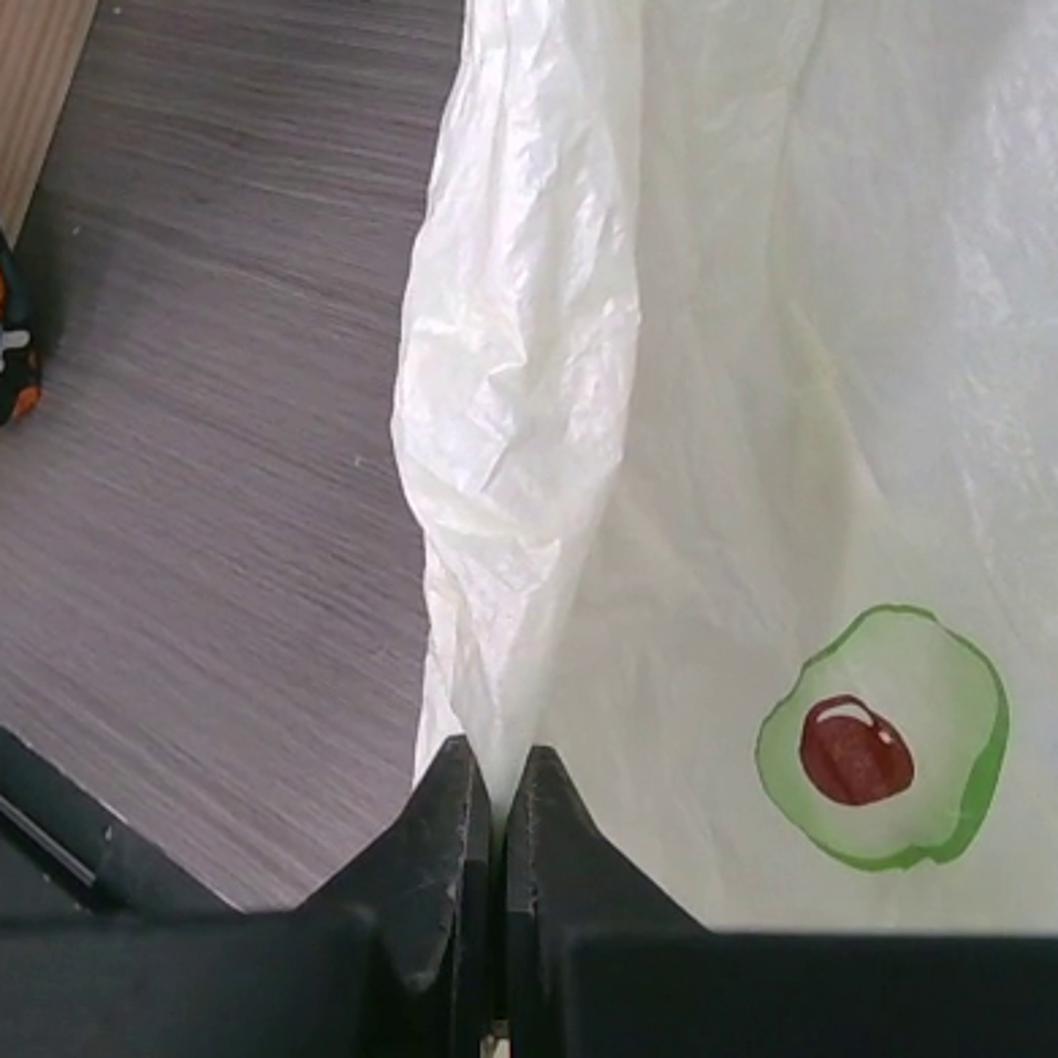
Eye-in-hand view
What width must the gripper clear to close on the avocado at pixel [883, 750]? 65 mm
what is distance of the avocado at pixel [883, 750] to the camera 311 mm
